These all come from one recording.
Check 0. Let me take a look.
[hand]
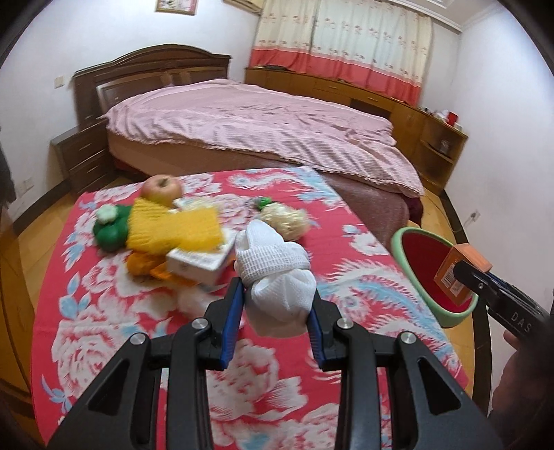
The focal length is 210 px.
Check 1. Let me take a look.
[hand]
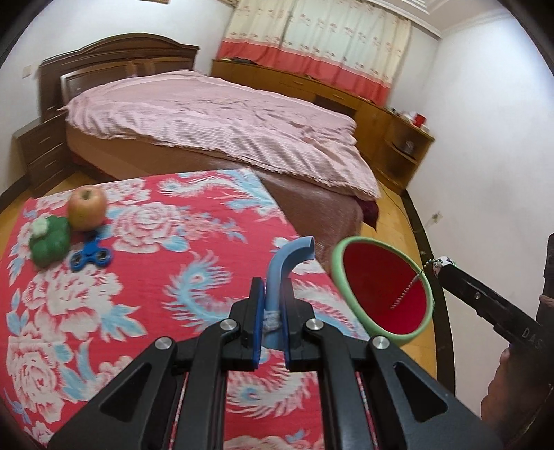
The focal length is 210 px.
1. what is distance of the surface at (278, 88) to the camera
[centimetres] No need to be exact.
249 cm
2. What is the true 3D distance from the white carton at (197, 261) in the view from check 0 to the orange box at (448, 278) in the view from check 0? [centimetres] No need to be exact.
24 cm
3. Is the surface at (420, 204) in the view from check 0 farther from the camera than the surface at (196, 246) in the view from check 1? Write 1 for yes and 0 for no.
1
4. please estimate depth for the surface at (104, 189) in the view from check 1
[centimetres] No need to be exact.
31 cm
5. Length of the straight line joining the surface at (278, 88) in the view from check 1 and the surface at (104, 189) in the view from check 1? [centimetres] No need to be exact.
290 cm
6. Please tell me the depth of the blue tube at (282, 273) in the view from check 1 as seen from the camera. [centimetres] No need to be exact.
12 cm
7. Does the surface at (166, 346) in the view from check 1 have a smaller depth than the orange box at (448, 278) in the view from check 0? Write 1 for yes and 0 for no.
1
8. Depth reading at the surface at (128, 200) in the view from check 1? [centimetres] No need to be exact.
31 cm
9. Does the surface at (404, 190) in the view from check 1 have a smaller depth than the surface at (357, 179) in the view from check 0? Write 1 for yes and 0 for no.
0
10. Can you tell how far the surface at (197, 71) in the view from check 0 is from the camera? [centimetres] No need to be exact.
182 cm
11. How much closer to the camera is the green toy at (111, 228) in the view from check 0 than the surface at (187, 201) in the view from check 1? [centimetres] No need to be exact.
10 cm
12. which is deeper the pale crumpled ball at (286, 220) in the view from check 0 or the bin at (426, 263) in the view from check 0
the bin
